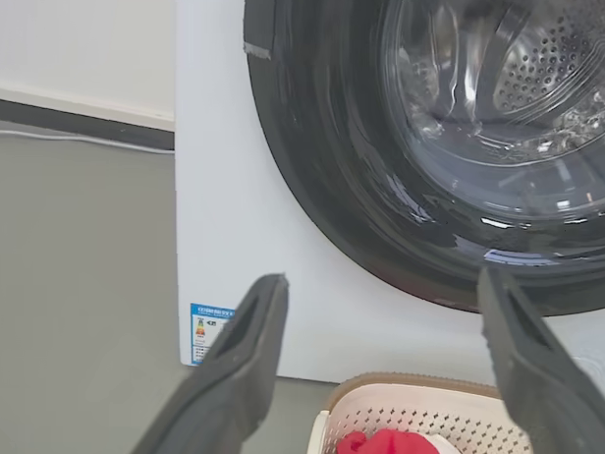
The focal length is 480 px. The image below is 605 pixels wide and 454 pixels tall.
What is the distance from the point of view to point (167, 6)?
36.23 inches

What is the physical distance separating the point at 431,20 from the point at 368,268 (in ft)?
0.709

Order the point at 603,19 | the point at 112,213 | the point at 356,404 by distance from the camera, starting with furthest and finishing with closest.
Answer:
the point at 112,213 → the point at 356,404 → the point at 603,19

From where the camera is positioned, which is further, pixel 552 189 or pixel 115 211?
pixel 115 211

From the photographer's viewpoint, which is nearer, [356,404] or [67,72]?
[356,404]

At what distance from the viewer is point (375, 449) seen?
0.453 m

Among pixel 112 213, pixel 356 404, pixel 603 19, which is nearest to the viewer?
pixel 603 19

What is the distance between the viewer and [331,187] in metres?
0.388

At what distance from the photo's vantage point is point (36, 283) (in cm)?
72.2

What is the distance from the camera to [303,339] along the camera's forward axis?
54.5 cm

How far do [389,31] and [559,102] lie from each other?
0.163 m

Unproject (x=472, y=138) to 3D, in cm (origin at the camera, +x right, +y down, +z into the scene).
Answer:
(14.6, -7.7, 39.3)

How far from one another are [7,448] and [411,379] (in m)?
0.422

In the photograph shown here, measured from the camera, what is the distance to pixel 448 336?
519mm

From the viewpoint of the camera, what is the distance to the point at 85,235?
81.3 centimetres

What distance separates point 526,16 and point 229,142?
0.838 feet

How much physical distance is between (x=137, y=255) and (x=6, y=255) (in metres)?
0.174

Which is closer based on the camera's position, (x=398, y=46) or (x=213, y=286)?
(x=398, y=46)

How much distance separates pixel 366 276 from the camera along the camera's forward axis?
1.562 ft

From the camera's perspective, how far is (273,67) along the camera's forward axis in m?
0.335

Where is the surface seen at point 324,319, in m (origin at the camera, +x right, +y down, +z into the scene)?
(0.024, 0.100, 0.522)

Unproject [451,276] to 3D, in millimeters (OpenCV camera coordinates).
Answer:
(134, 45, 419)

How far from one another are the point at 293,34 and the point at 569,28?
214mm
